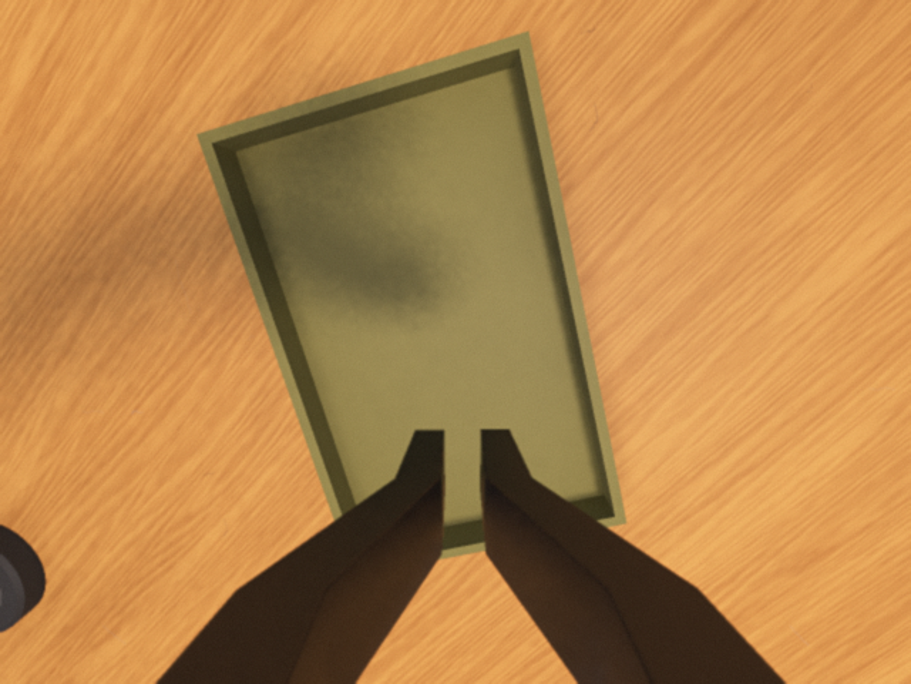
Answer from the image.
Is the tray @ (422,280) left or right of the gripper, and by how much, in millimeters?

Left: 24 millimeters.

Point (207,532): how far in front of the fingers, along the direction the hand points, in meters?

0.179 meters.

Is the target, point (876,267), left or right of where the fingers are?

Right.

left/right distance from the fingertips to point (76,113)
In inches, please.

Left: 9.1 inches.

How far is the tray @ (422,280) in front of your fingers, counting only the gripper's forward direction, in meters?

0.164 meters.

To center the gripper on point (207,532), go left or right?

Left.

